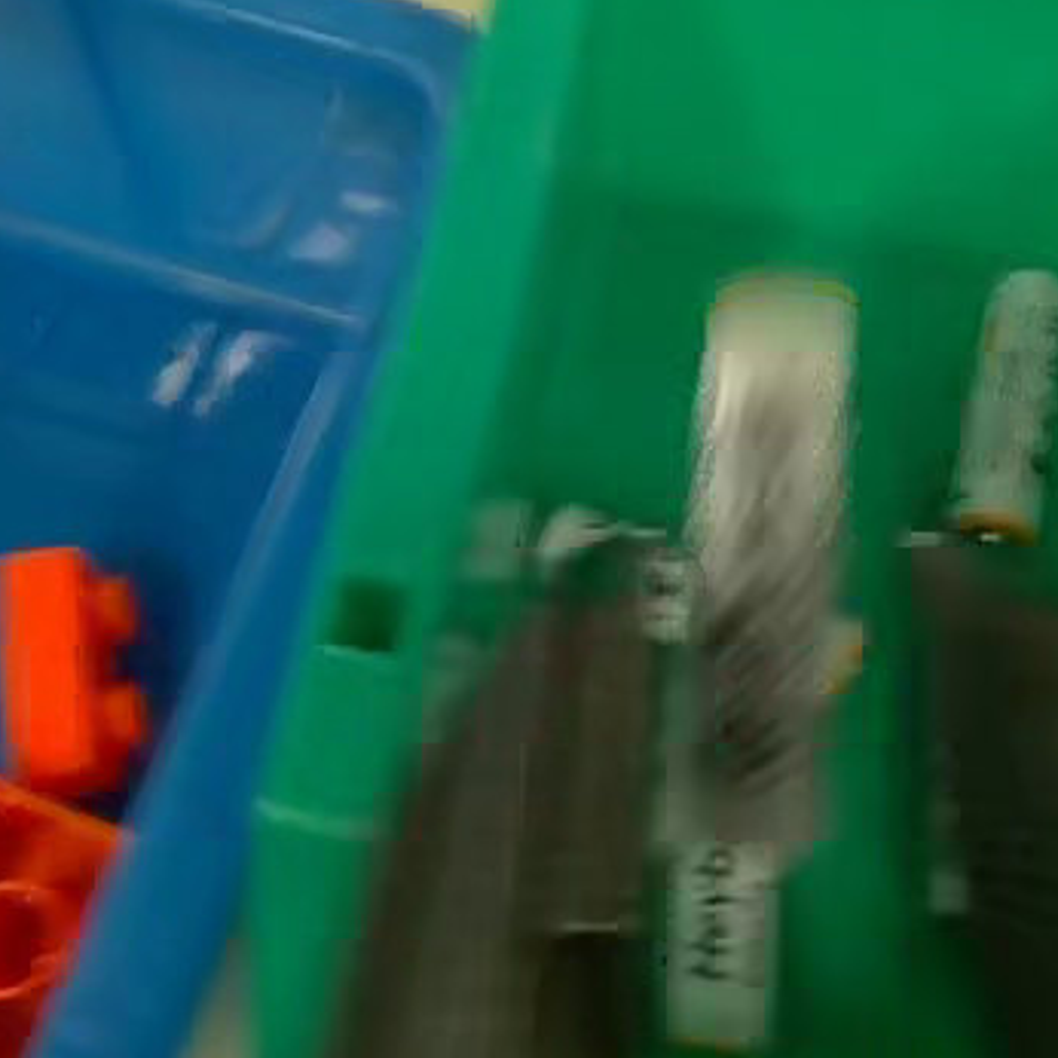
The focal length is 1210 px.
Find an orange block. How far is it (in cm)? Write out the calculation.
Position in the image: (77, 720)
Edges: (57, 547), (83, 794)
Apparent size = sqrt((83 - 57)^2 + (794 - 547)^2) = 248 px
Physical size: about 3.6 cm
Distance from the camera = focal length * physical size / apparent size = 1210 * 3.6 / 248 = 17.6 cm
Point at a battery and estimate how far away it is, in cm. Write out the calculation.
Position in the image: (1022, 344)
Edges: (970, 400), (1052, 411)
Apparent size = sqrt((1052 - 970)^2 + (411 - 400)^2) = 83 px
Physical size: about 1.4 cm
Distance from the camera = focal length * physical size / apparent size = 1210 * 1.4 / 83 = 20.4 cm
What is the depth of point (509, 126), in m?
0.127
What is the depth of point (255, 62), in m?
0.169
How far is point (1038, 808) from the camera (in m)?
0.067
